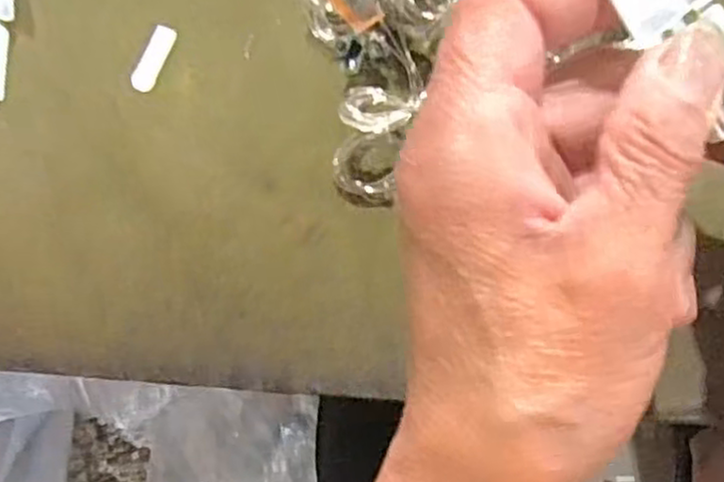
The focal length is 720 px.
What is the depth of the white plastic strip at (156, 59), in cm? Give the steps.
Edge pixels: (168, 26), (137, 92)
Actual span ≈ 2.4 cm
Span in pixels = √((168 - 137)² + (92 - 26)²) = 73 px
Distance = focal length × actual span / span in pixels = 720 × 2.4 / 73 = 23.7 cm
